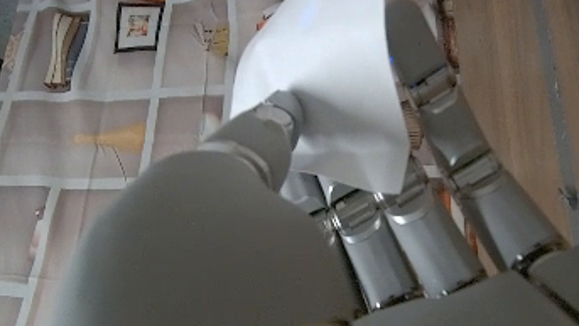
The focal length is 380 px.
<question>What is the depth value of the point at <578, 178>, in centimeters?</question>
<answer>Maybe 22.3 centimeters.</answer>
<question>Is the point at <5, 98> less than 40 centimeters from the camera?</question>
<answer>No</answer>
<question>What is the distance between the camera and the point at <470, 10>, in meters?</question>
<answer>Roughly 0.490 meters from the viewpoint.</answer>
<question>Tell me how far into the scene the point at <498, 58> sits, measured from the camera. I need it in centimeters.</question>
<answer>38.0 centimeters from the camera.</answer>
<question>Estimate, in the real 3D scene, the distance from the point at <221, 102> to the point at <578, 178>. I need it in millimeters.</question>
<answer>Around 551 millimeters, point to point.</answer>
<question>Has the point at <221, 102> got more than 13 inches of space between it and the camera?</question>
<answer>Yes</answer>
